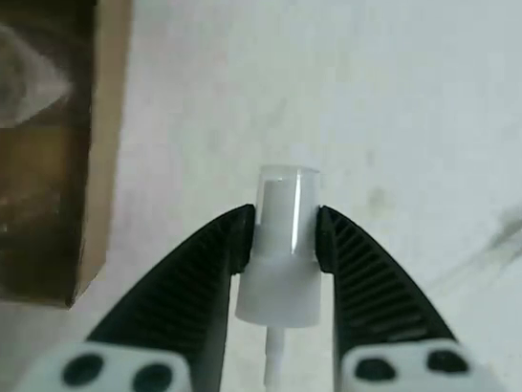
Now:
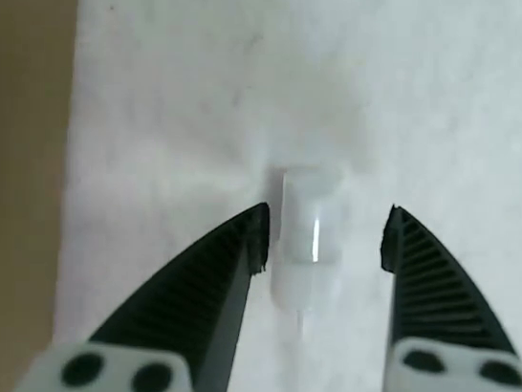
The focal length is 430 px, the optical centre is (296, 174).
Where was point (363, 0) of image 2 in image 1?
[283, 17]
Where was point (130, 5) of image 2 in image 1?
[149, 28]
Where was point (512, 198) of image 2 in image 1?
[390, 128]
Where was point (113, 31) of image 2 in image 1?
[139, 43]
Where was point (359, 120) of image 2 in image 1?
[290, 87]
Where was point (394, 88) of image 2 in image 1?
[308, 66]
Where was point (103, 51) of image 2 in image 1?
[134, 55]
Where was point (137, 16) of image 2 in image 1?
[153, 35]
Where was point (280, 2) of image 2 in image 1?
[236, 21]
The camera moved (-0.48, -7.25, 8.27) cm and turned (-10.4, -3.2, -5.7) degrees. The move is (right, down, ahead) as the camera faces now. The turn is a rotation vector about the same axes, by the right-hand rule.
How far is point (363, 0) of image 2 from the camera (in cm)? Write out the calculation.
Same point in image 1: (283, 17)
Lens distortion: small
Without the rotation = (283, 17) rotated by (10.4, 3.2, 5.7) degrees = (328, -78)
Disparity in y = -78 - 0 = -78 px
Pixels from centre = -78 - 174 = -252 px
Depth = (focal length · move down - pixels from centre · move ahead) / disparity = (430 · (-7.25) - (-252) · 8.27) / (-78) = (-3117.5 - (-2084.04)) / (-78) = -1033.46 / (-78) = 13.2 cm
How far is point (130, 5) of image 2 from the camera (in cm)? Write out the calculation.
Same point in image 1: (149, 28)
Lens distortion: small
Without the rotation = (149, 28) rotated by (10.4, 3.2, 5.7) degrees = (184, -76)
Disparity in y = -76 - 5 = -81 px
Pixels from centre = -76 - 174 = -250 px
Depth = (focal length · move down - pixels from centre · move ahead) / disparity = (430 · (-7.25) - (-250) · 8.27) / (-81) = (-3117.5 - (-2067.5)) / (-81) = -1050 / (-81) = 13.0 cm
